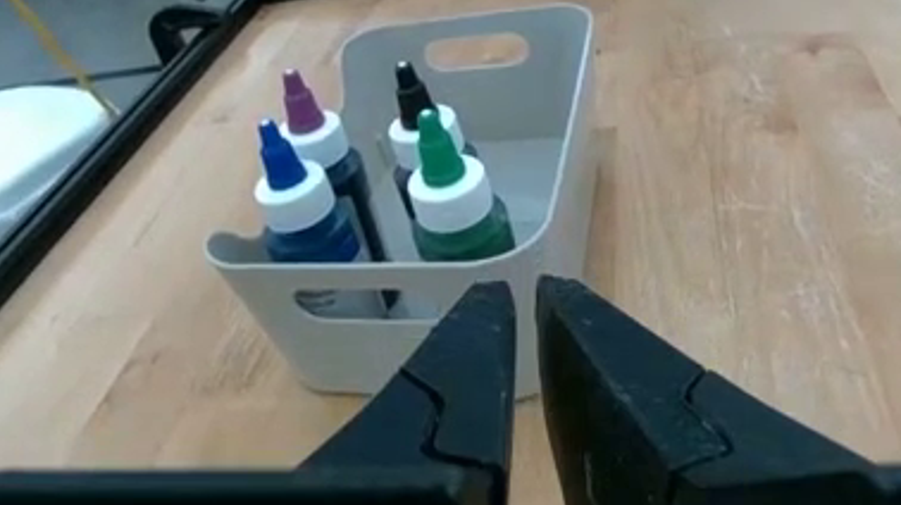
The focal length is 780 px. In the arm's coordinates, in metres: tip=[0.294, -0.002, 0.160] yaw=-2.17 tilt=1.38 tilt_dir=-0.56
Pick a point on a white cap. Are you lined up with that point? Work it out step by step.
White cap: pixel (451, 206)
Where the gripper would land, going straight down: below the image
Gap right in the image ≈ -0.023 m
Gap up in the image ≈ 0.131 m
Image right, in the arm's axes = (cos(yaw), sin(yaw)) = (cos(-2.17), sin(-2.17)) = (-0.564, -0.826)
Image up, in the arm's axes = (-sin(yaw), cos(yaw)) = (0.826, -0.564)
Move = gap right * image right + gap up * image up = -0.023 * (-0.564, -0.826) + 0.131 * (0.826, -0.564) = (0.121, -0.055) m
Target = tip + move = (0.294, -0.002) + (0.121, -0.055) = (0.415, -0.057) m
Length of the move = sqrt(0.121^2 + (-0.055)^2) = 0.133 m
Lined up (within 0.02 m)? 0.133 >= 0.02, so no
